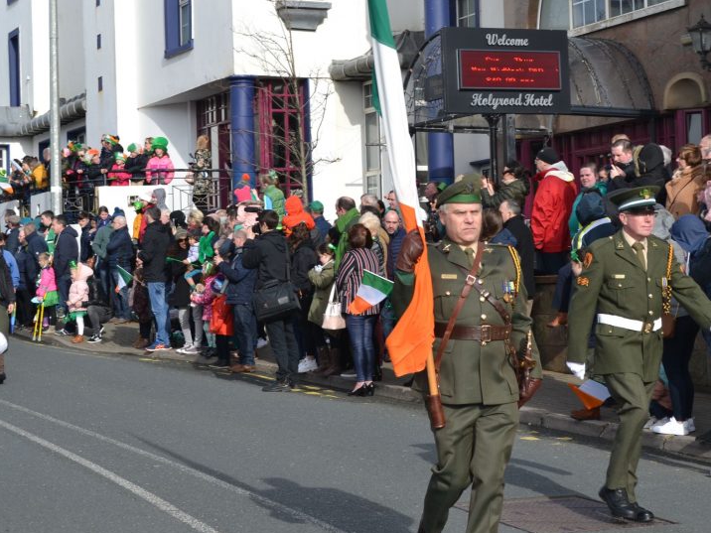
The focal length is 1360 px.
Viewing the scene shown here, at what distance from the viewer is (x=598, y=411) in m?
11.7

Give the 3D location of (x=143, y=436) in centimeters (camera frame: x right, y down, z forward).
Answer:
(-179, 144, 1156)

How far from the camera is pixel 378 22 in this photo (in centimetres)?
691

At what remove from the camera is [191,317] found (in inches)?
752

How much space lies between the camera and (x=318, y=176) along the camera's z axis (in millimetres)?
28292

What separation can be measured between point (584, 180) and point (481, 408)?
753cm

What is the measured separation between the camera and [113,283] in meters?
23.3

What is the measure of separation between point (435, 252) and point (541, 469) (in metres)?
3.49

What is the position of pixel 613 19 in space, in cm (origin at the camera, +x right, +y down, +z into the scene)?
(385, -369, 2010)

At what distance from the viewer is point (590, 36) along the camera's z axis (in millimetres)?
20537

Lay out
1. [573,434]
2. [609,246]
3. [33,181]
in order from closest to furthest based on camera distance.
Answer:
[609,246] → [573,434] → [33,181]

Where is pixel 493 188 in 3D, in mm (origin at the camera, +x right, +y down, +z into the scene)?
(1551, -884, 15248)

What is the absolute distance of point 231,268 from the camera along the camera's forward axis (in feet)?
52.3

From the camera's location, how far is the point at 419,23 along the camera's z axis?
1096 inches

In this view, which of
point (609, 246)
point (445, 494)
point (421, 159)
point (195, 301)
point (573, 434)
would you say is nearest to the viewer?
point (445, 494)

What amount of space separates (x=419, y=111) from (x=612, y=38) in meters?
3.08

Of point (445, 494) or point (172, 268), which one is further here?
point (172, 268)

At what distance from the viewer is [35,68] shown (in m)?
41.3

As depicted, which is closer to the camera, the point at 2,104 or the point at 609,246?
the point at 609,246

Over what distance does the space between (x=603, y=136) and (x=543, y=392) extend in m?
8.17

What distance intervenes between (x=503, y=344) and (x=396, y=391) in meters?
7.68

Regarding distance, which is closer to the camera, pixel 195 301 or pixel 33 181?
pixel 195 301

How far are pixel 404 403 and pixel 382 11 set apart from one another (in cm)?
750
